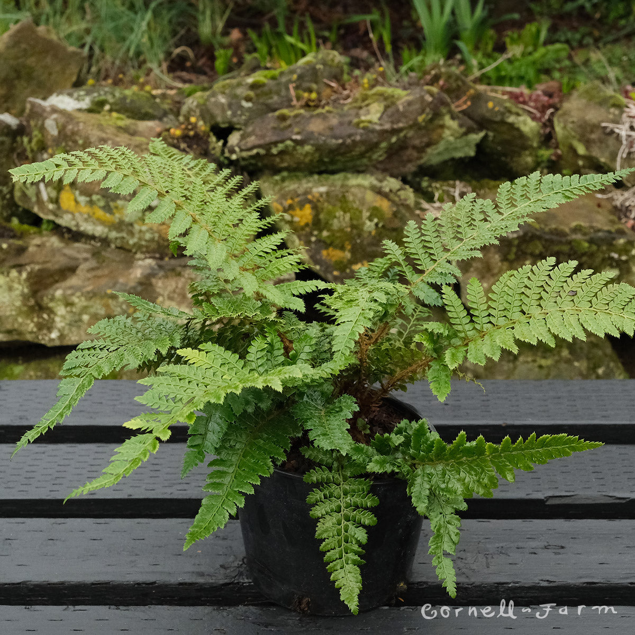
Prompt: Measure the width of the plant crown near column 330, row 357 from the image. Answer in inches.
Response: 17.0 in

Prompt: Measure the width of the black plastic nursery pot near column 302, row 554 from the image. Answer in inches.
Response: 5.7 in

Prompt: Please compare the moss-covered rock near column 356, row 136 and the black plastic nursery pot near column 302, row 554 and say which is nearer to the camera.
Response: The black plastic nursery pot

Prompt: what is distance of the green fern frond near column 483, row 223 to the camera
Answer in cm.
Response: 77.1 cm

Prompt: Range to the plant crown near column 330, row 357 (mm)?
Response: 775 mm

